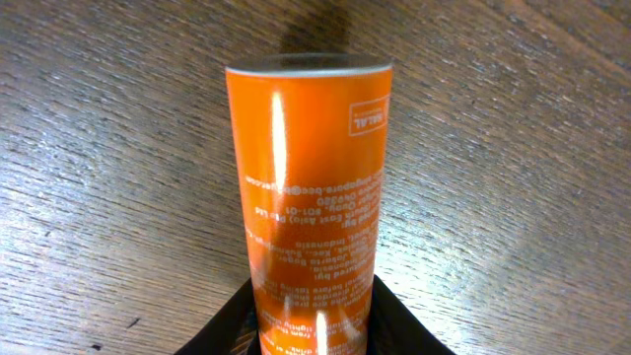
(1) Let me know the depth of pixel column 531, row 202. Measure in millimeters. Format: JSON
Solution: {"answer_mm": 91}
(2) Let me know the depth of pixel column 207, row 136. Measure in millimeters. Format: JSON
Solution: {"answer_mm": 80}
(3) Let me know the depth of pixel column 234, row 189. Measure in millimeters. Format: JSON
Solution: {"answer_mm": 86}
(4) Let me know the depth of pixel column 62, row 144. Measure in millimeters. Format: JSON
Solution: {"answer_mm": 79}
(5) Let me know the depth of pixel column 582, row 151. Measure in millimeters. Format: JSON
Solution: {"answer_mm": 85}
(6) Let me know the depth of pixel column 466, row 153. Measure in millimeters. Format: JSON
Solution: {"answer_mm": 84}
